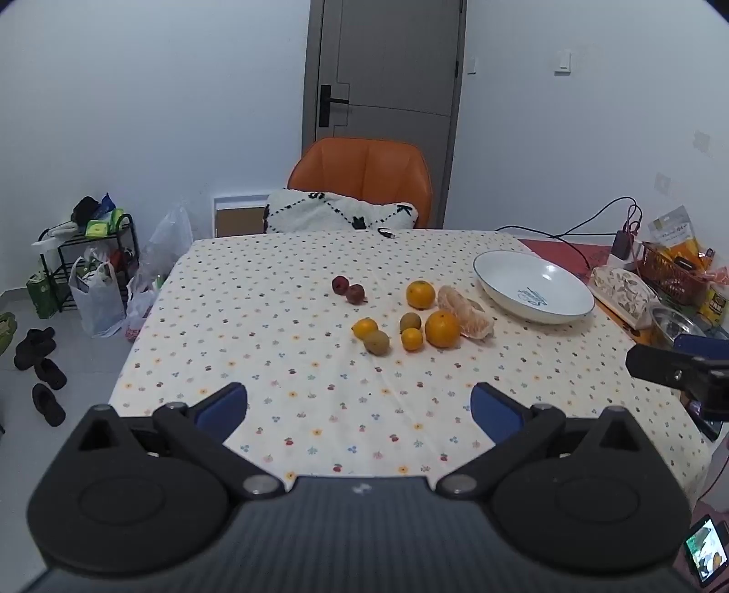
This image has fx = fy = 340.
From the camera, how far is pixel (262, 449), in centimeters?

25.8 cm

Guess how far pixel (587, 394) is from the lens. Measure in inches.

12.8 in

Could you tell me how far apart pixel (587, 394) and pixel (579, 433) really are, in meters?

0.328 m

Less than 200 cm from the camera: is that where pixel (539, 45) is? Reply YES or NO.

YES

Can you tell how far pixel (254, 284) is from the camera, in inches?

19.3 in

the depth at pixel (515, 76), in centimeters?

120.4 cm

